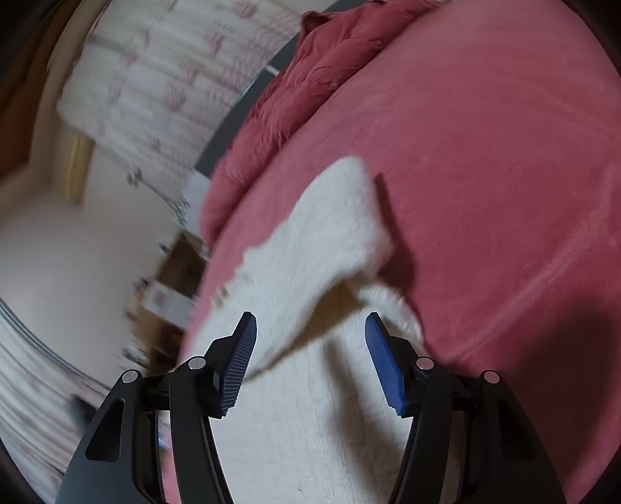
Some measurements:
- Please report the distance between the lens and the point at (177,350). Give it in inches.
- 58.4 inches
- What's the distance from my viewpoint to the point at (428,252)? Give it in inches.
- 5.4 inches
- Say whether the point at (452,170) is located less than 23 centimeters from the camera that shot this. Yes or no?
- yes
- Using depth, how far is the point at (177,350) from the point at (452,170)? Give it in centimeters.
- 188.2 centimeters
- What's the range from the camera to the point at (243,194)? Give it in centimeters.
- 99.2 centimeters
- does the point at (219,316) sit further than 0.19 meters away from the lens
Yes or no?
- yes
